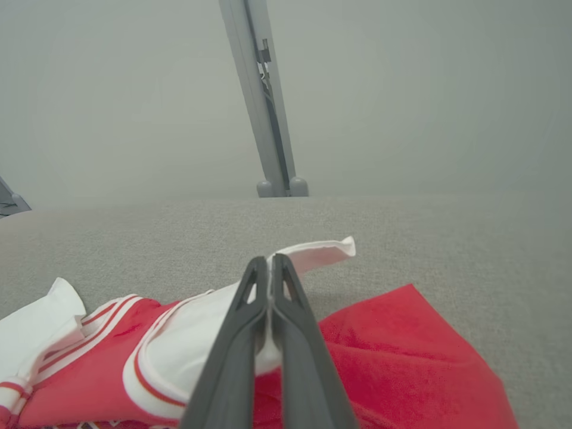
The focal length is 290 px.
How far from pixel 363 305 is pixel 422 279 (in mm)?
59

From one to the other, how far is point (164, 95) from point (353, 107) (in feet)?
1.179

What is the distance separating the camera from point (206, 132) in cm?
60.8

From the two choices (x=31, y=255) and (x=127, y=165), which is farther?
(x=127, y=165)

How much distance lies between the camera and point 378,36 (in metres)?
0.447

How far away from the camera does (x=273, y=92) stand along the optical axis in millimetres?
535

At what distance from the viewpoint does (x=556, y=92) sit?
430 mm

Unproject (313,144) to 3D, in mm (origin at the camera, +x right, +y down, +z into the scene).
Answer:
(50, -132, 576)

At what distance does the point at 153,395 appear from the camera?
0.109 meters

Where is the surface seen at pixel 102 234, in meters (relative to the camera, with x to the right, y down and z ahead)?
(-0.220, 0.023, 0.337)

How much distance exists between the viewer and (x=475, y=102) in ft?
1.524

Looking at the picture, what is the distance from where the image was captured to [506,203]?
0.877 ft

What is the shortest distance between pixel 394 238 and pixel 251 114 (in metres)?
0.408

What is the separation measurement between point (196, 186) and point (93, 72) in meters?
0.305

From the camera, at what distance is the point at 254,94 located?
1.779 ft

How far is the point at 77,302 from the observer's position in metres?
0.235

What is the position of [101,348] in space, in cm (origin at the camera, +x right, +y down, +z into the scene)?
(-12.2, 8.8, 17.9)

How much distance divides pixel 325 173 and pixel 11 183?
1029mm

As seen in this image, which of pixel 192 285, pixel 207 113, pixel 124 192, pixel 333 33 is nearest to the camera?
pixel 192 285

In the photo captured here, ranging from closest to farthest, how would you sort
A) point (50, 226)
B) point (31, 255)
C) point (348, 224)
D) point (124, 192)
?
point (348, 224) < point (31, 255) < point (50, 226) < point (124, 192)

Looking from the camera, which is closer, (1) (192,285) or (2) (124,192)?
(1) (192,285)

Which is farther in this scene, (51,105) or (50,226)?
(51,105)

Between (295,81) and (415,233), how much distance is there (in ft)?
1.210
